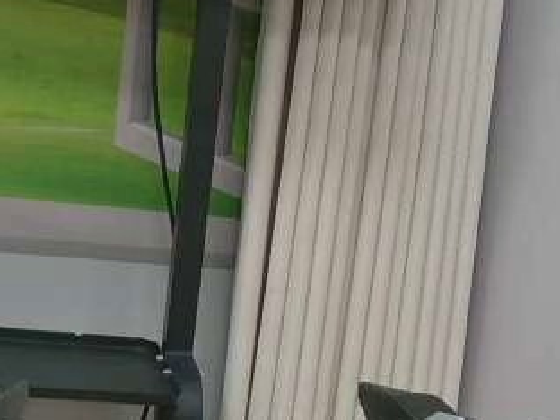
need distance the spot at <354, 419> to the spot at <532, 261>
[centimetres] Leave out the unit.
33.2
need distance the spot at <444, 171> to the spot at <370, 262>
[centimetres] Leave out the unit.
17.0
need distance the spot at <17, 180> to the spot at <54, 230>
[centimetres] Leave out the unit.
9.4
